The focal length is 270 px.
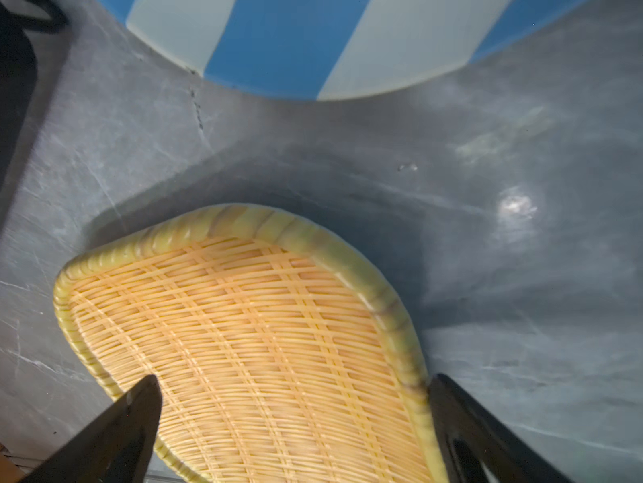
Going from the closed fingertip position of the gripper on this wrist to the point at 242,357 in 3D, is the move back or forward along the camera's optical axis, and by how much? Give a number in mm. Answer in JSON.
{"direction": "forward", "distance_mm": 42}

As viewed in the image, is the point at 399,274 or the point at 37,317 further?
the point at 37,317

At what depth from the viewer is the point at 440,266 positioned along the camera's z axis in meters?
0.105

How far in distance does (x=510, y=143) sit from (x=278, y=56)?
71 millimetres

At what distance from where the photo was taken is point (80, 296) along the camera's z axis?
0.137 meters

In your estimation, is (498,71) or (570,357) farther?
(570,357)

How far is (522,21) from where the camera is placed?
64 millimetres

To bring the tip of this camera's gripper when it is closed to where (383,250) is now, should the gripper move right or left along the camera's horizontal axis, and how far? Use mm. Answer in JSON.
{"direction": "right", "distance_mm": 34}

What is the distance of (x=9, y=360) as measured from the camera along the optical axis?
0.266 m

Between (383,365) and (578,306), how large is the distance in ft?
0.219

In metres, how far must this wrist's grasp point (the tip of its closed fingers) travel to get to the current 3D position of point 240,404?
0.086

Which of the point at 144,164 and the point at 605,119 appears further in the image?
the point at 144,164

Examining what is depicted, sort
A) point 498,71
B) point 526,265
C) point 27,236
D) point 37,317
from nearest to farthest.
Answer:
point 498,71 < point 526,265 < point 27,236 < point 37,317

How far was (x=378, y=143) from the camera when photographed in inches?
3.55

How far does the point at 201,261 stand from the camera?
0.350 ft

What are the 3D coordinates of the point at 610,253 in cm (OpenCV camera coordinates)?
(8.6, 0.3, 9.1)

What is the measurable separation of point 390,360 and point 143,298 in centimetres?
11.9

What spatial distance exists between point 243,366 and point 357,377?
2.39 inches

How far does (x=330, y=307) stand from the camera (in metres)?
0.103

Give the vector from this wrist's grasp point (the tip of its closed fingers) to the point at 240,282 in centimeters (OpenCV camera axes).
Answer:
(-2.3, -3.2, 1.4)

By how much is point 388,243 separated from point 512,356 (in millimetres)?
65

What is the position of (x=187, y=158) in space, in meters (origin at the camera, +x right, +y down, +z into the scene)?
(-0.056, -0.033, 0.107)

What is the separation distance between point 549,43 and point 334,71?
0.053 metres

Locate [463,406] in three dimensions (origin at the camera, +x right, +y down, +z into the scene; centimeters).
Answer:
(3.9, 4.3, 8.2)

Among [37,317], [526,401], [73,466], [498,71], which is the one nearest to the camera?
[73,466]

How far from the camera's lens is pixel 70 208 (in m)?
0.137

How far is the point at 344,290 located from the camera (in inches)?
3.70
